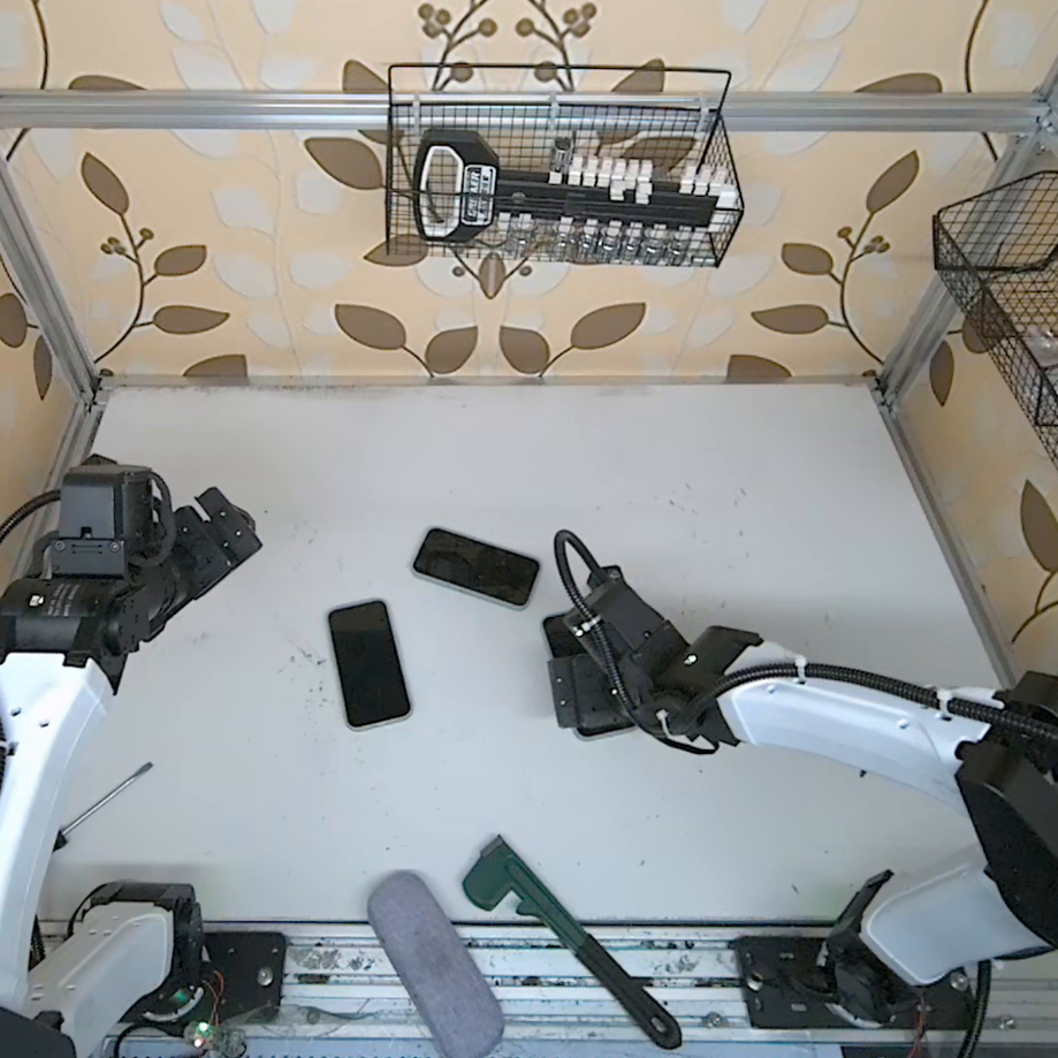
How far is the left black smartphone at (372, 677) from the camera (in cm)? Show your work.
Actual size: about 9.7 cm
Endpoints: (361, 634), (382, 720)
Size in the image = sqrt((382 - 361)^2 + (720 - 634)^2) = 89 px
Focal length: about 850 px
Distance = focal length * actual size / size in the image = 850 * 9.7 / 89 = 92.6 cm
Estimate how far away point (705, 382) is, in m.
1.25
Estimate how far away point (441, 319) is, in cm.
118.1
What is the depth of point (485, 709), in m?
0.91
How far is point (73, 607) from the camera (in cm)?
52.0
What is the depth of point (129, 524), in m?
0.59
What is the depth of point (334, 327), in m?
1.19
